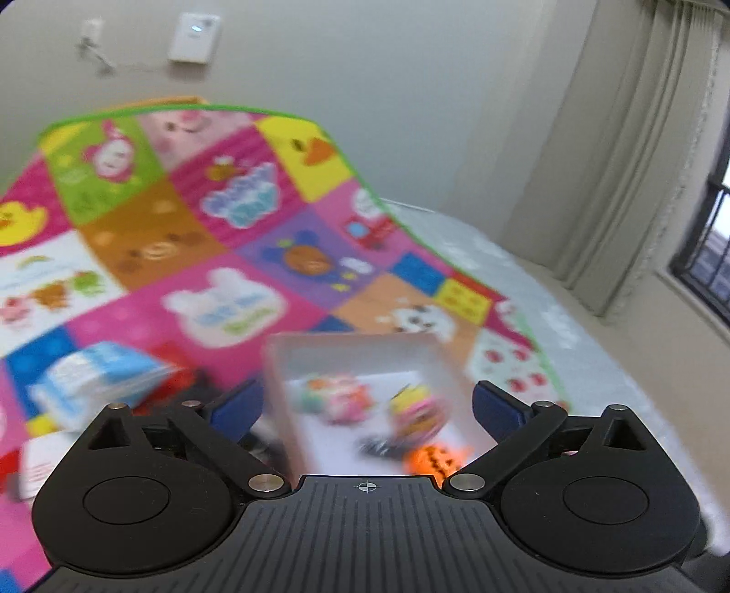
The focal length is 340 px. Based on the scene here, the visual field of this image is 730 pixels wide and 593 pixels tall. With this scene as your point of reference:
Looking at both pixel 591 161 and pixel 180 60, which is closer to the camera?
pixel 180 60

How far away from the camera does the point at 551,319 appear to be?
2.433 ft

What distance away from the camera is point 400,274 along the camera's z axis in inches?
24.82

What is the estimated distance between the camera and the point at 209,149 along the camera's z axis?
1.731ft

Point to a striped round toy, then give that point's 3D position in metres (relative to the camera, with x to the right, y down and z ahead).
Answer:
[417, 410], at (0.049, 0.104, 0.312)

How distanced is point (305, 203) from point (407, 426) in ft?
1.544

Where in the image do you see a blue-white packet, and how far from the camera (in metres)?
[98,381], 0.200 metres

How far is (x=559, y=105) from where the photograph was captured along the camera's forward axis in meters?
1.108

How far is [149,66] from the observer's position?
70.6cm

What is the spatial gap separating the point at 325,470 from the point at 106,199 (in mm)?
541

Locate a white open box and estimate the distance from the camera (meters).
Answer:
(424, 348), 0.395 meters

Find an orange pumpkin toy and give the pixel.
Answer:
[433, 459]

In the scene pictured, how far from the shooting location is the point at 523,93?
103.7cm

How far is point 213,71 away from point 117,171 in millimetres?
596

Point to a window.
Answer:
[711, 256]

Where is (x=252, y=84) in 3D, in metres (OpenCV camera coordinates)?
(-0.351, -0.677, 0.866)

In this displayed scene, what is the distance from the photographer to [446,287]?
64.8 cm

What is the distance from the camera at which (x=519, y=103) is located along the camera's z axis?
1.060 metres

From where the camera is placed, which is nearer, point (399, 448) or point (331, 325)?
point (399, 448)

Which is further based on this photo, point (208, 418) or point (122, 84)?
point (122, 84)

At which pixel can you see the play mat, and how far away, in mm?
(151,256), 430 mm

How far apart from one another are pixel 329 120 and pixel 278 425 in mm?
1026

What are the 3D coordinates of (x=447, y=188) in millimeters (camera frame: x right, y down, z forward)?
(325, -448, 1279)
